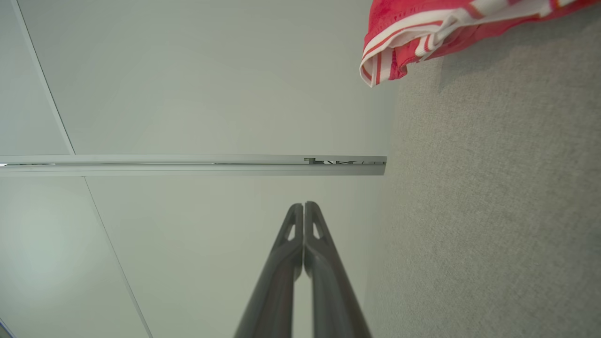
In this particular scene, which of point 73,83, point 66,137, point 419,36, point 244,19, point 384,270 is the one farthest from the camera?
point 66,137

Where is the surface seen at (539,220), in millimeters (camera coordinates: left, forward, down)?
(-138, 126, 20)

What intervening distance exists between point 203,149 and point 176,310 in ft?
2.63

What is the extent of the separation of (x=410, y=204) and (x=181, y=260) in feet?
3.04

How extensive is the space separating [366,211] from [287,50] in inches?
22.09

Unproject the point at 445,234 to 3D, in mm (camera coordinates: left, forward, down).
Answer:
(-136, 210, 44)

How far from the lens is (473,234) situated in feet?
0.58

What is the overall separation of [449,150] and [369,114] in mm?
503

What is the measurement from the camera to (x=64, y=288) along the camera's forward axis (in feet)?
3.33

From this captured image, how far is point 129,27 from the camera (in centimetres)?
58.7

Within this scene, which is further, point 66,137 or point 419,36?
point 66,137

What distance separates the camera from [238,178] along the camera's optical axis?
30.38 inches

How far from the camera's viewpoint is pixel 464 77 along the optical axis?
0.19 m

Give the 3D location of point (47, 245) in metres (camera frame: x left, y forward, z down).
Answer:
(1.029, 0.907, 0.243)

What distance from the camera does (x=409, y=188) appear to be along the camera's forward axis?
289 millimetres

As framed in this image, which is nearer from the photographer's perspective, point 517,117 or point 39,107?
point 517,117

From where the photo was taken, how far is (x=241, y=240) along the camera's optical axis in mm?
875

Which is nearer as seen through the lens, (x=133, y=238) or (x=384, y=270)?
(x=384, y=270)

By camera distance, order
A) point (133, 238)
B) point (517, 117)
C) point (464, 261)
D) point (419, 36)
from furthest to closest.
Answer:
point (133, 238) → point (464, 261) → point (419, 36) → point (517, 117)

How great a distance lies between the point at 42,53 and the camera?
2.001ft

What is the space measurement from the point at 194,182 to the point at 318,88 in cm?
50.2

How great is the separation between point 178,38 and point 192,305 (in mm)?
1032

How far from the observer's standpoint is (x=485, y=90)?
0.547ft
